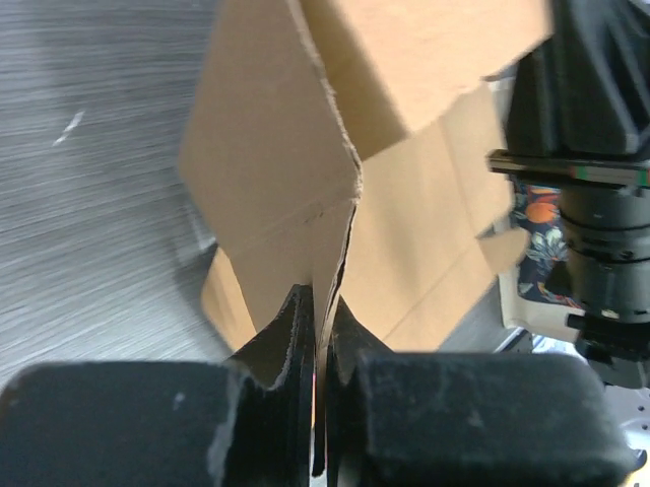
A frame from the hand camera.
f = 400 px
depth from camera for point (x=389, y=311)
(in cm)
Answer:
37.6cm, roughly.
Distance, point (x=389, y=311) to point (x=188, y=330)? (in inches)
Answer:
Straight line: 7.4in.
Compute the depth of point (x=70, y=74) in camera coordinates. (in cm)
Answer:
Its depth is about 21.4cm.
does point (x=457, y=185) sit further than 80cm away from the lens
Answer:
no
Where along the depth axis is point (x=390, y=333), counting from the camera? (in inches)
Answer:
14.8in, roughly.
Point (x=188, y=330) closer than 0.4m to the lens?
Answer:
yes
